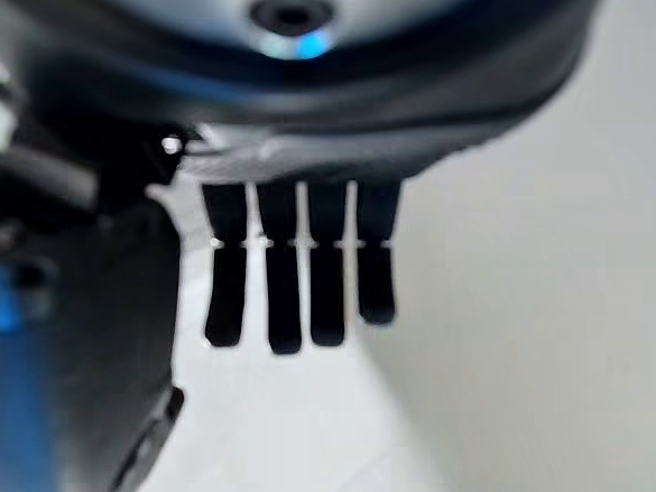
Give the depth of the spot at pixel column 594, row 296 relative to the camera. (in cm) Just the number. 45.4
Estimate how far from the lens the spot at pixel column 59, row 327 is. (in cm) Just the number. 5.1
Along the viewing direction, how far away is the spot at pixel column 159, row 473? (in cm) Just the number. 56.7
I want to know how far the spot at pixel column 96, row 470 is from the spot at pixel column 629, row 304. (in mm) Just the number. 565
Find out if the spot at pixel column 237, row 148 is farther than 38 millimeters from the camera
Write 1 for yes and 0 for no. 1
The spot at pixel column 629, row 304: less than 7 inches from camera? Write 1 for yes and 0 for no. 0
